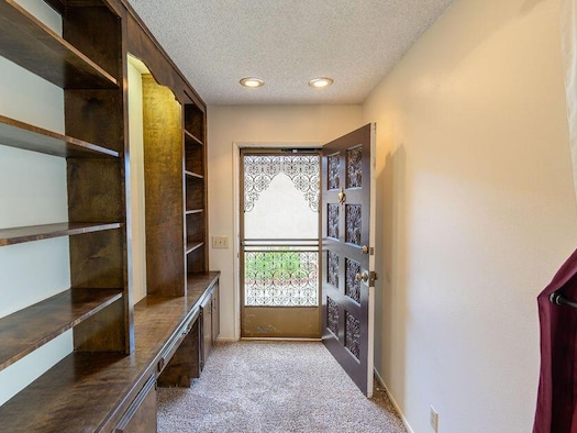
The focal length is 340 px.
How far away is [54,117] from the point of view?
1382 millimetres

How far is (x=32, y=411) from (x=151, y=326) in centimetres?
81

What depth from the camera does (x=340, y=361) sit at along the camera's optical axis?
3026mm

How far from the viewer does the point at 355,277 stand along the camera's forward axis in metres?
2.77

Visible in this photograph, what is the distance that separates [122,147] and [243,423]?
6.28 feet

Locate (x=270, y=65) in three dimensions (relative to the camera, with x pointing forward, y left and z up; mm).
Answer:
(2326, 125, 1044)

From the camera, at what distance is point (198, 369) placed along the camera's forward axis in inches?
106

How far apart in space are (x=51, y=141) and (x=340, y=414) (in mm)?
2358

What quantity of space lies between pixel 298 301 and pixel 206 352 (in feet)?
3.73

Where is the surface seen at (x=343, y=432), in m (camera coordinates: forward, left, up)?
(2.20, -0.35, -1.38)

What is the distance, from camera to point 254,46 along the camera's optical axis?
2.04 m

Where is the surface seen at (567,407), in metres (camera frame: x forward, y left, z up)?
(0.98, -0.78, -0.53)

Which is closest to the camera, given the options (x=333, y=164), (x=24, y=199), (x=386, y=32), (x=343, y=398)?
(x=24, y=199)

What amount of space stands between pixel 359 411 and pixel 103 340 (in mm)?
1796

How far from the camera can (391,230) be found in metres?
2.44

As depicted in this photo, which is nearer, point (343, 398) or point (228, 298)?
point (343, 398)

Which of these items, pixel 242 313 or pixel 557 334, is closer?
pixel 557 334

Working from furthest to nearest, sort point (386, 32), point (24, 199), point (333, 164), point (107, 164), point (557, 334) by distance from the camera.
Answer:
1. point (333, 164)
2. point (386, 32)
3. point (107, 164)
4. point (24, 199)
5. point (557, 334)

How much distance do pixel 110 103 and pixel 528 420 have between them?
2.01m

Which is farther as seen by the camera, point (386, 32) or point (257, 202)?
point (257, 202)

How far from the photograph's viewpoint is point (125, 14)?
59.2 inches

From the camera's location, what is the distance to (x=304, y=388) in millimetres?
2685

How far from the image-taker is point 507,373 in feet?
4.24
